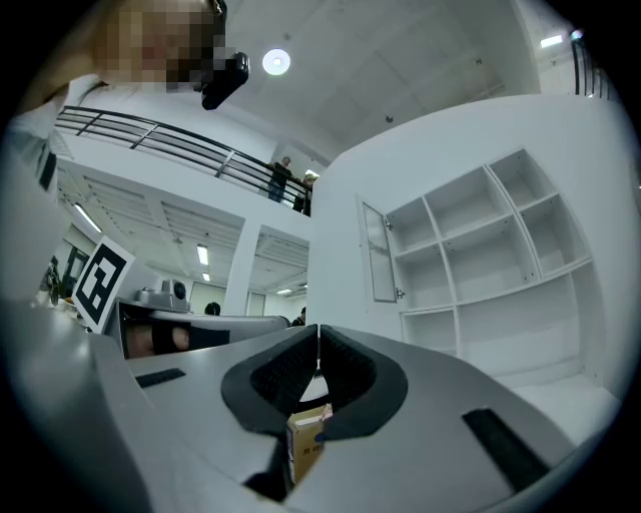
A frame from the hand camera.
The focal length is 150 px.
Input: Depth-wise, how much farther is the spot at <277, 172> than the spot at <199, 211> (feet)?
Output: About 3.4 ft.
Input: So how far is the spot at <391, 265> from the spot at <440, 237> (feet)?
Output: About 1.0 ft.
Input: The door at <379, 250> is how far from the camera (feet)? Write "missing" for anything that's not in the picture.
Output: About 2.5 ft.
